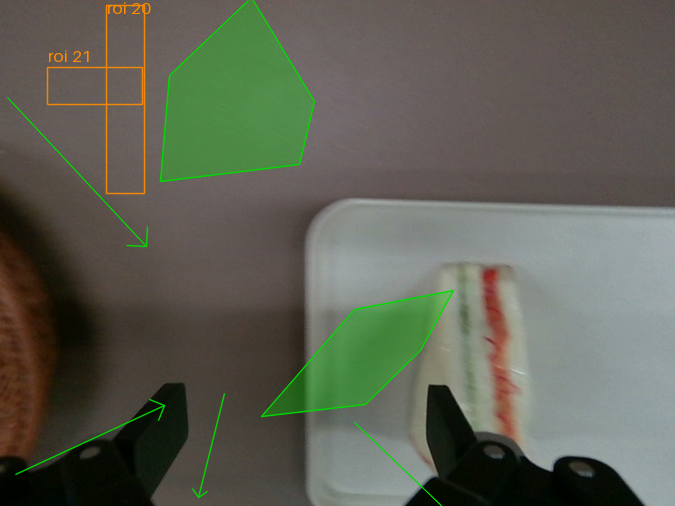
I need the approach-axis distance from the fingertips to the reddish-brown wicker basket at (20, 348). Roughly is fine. 92 millimeters
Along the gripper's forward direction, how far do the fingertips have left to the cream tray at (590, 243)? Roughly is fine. 128 millimeters
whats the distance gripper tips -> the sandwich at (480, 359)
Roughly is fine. 135 millimeters
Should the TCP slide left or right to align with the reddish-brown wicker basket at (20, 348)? left
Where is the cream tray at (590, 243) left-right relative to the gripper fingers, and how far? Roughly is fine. 187 millimeters right
